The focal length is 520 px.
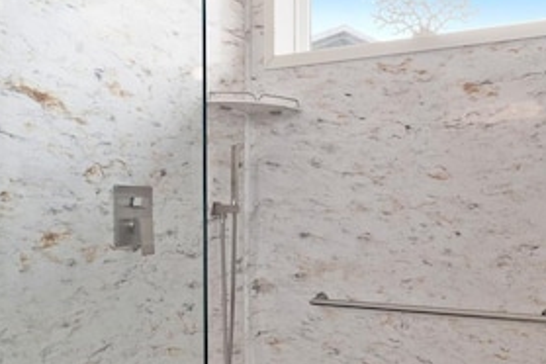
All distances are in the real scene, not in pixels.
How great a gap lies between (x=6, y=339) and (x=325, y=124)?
1117 mm

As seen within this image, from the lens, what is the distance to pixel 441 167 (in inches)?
63.8

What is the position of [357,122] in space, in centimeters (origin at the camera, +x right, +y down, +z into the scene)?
(31, -21, 179)

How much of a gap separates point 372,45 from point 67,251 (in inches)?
44.7

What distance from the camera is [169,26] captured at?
3.84ft

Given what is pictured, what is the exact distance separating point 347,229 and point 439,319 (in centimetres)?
44

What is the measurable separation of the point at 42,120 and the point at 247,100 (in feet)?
2.29

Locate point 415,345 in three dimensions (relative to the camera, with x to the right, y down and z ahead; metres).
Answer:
(0.48, 0.55, 1.63)

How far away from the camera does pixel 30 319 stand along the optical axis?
1.21 m

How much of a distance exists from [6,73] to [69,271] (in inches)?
17.2

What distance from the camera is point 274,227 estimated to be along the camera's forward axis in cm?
195

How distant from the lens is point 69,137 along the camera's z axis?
1.21 metres

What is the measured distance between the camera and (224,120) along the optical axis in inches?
77.5

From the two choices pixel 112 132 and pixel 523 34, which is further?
pixel 523 34

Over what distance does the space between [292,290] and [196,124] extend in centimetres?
100

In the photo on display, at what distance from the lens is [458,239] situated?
1.58 m

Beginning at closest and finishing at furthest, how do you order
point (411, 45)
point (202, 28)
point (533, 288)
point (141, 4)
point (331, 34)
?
point (202, 28)
point (141, 4)
point (533, 288)
point (411, 45)
point (331, 34)

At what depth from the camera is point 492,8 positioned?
5.38 ft

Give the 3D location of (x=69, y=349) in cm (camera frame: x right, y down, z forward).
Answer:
(-40, 35, 117)

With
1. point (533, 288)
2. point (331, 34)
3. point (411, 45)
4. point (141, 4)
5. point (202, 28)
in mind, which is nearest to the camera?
point (202, 28)

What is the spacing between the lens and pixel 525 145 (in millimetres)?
1475

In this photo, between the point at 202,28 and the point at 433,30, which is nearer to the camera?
the point at 202,28

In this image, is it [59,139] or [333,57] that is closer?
[59,139]
